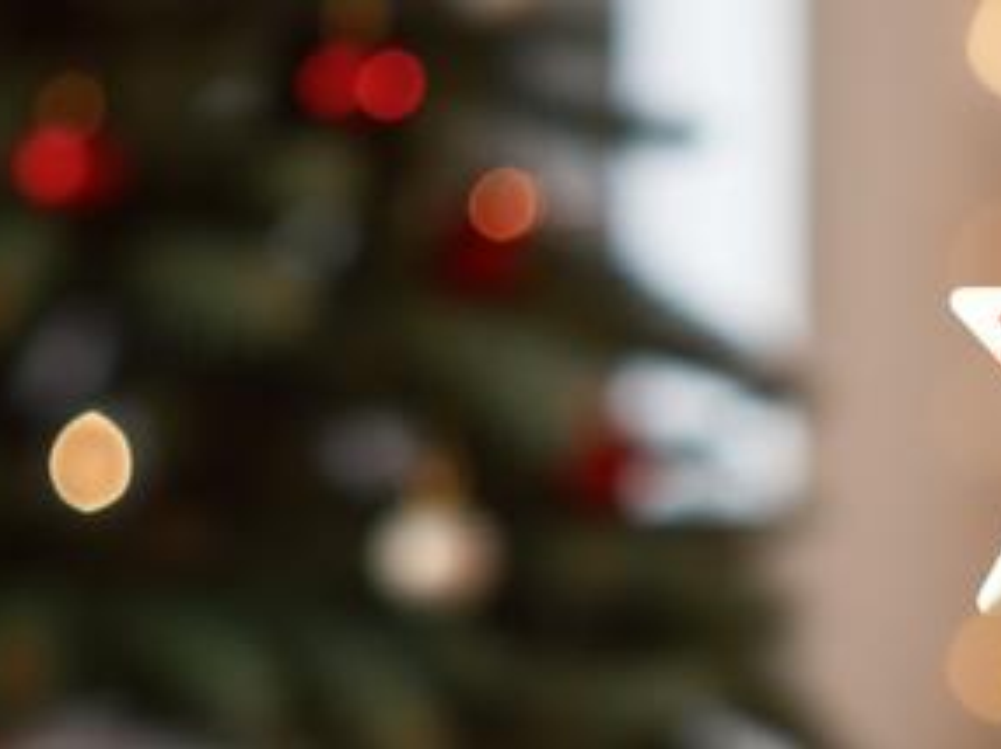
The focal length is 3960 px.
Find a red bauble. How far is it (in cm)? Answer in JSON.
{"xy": [362, 82], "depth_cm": 198.9}
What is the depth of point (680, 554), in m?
2.125
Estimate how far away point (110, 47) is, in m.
1.966
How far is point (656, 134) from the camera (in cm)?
210.6
